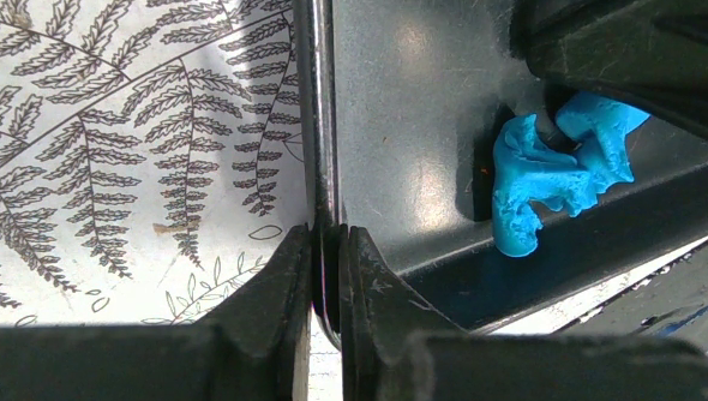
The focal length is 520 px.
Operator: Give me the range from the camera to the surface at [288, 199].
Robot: The photo places the surface at [288, 199] at a depth of 5.6 inches.
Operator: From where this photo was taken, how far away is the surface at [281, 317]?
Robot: The surface at [281, 317] is at a depth of 3.2 inches.
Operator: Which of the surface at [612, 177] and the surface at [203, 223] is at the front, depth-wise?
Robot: Checking the surface at [612, 177] against the surface at [203, 223], the one with less depth is the surface at [203, 223].
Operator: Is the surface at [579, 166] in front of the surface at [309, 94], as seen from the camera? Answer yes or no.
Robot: No
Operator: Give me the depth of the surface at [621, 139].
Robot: Measured from the camera, the surface at [621, 139] is 6.6 inches away.
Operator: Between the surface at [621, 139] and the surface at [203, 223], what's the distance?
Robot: The distance from the surface at [621, 139] to the surface at [203, 223] is 5.3 inches.
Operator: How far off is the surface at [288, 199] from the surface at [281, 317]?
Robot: The vector from the surface at [281, 317] to the surface at [288, 199] has a length of 2.5 inches.
